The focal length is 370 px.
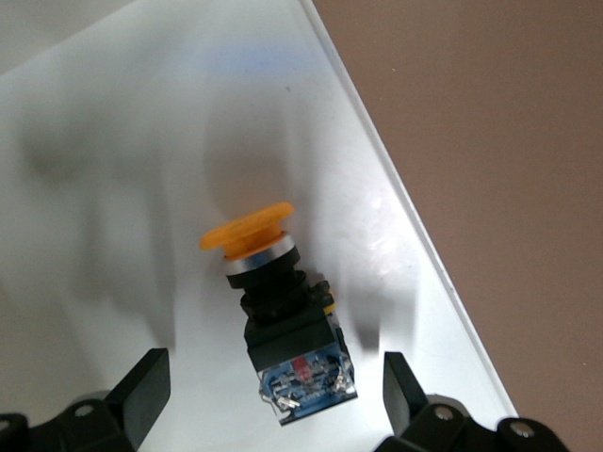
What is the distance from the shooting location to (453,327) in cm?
17.0

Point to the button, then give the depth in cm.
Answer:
[278, 315], 14.3 cm

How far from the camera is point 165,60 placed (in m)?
0.16

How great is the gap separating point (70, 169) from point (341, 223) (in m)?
0.13

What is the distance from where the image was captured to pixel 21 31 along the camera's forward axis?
22.3cm

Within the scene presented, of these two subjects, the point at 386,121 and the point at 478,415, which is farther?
the point at 386,121

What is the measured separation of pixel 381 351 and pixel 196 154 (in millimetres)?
126

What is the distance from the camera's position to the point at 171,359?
17.3 centimetres

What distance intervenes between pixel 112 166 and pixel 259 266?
8.7cm

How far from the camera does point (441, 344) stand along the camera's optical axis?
0.17 metres

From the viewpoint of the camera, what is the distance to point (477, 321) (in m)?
0.38

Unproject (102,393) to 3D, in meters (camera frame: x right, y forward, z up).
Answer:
(-0.094, 0.168, -0.077)

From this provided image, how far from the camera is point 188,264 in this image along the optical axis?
170 mm

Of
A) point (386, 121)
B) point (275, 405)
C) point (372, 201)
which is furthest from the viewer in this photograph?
point (386, 121)

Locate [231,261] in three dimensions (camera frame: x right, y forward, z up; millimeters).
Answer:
(-28, 141, -13)

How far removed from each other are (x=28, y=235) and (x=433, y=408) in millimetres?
185

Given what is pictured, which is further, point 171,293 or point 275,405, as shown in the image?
point 171,293

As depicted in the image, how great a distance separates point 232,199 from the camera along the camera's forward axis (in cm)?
16.7
